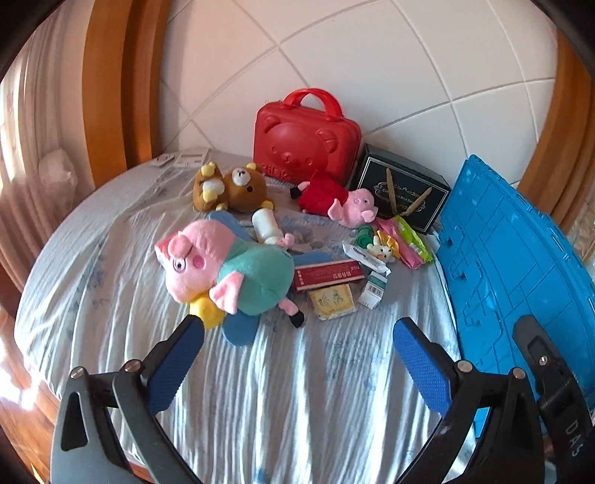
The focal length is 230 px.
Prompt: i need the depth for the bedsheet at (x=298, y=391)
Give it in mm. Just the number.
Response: 271

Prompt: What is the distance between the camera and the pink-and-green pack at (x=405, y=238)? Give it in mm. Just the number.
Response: 571

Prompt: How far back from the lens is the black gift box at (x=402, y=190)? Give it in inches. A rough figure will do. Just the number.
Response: 23

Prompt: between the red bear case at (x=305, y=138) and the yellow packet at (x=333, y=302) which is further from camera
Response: red bear case

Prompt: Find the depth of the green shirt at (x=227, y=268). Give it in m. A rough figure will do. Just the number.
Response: 0.28

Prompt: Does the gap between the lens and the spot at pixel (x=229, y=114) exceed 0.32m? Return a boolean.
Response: True

